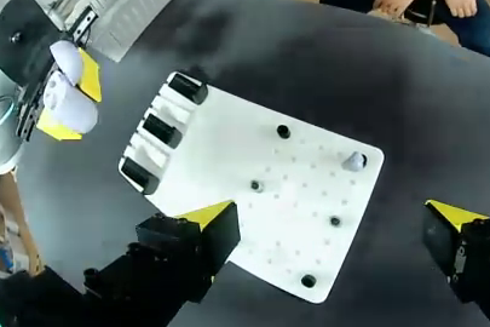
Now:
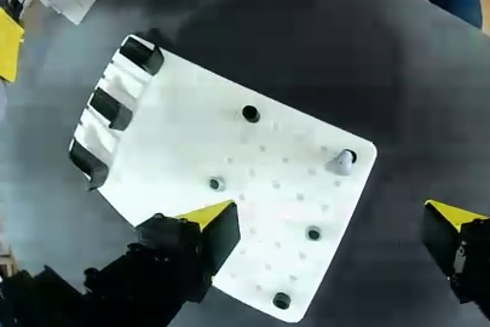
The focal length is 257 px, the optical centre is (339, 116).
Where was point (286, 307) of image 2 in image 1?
[312, 286]
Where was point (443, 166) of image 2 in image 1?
[441, 166]
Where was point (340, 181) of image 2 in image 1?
[355, 180]
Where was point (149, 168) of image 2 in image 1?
[198, 178]
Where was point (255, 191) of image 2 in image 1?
[288, 191]
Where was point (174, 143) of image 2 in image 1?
[220, 157]
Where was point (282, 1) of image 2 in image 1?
[302, 43]
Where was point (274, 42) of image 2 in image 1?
[298, 77]
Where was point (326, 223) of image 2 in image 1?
[345, 213]
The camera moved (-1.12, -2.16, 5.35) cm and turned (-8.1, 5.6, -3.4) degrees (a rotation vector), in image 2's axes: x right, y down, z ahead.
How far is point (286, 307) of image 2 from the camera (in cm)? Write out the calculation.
In image 1: (312, 286)
Lens distortion: too large to triangulate
Depth by eye ~ 14.1 cm
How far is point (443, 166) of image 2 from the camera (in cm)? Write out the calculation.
In image 1: (441, 166)
Lens distortion: too large to triangulate
Depth by eye ~ 20.1 cm
